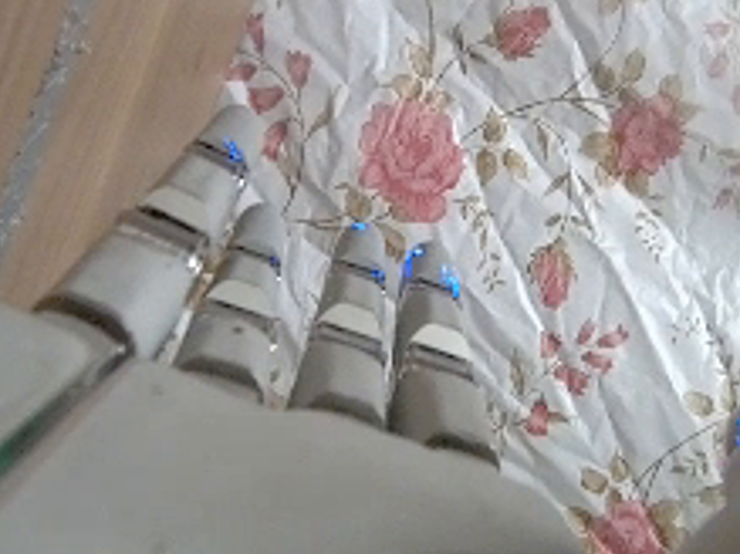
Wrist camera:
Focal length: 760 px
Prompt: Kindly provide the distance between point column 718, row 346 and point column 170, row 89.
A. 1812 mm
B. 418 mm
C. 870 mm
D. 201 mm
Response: B

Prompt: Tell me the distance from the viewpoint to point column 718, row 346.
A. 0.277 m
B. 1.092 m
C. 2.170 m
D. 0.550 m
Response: D

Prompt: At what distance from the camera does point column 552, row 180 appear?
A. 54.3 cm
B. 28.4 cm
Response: A

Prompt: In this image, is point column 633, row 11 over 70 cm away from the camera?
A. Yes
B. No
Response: B

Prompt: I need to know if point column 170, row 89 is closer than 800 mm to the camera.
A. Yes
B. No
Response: A

